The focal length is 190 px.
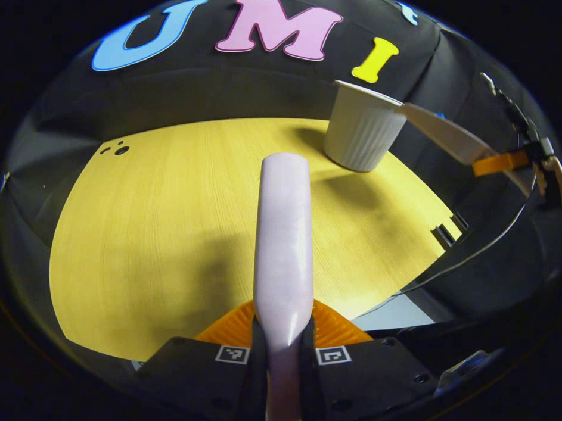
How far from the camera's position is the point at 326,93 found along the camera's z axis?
0.532m

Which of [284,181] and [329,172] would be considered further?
[329,172]

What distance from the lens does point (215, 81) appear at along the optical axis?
393 millimetres

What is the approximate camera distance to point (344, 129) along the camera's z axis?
397 mm

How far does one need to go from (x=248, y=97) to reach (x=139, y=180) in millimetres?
415

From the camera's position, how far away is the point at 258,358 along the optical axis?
6.2 cm

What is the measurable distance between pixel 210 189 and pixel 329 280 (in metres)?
0.268

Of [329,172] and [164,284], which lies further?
[329,172]

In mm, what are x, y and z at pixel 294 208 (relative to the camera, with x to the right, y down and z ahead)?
(9, -2, 124)

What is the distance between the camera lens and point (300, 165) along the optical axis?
141mm

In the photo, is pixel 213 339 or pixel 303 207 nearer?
pixel 213 339

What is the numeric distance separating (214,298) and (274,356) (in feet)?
0.543

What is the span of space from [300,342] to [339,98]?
49.2cm

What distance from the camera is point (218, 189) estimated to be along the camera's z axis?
334 mm

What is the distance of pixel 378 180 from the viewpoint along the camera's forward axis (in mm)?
472

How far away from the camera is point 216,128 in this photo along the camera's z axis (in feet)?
1.619

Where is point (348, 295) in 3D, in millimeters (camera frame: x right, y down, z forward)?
(103, 146, 250)

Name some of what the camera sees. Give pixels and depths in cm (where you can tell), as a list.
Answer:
- dustpan (445,135)
- white ribbed garbage bin (362,135): 37.9 cm
- yellow worktop (137,233): 24.9 cm
- broom (283,233): 11.5 cm
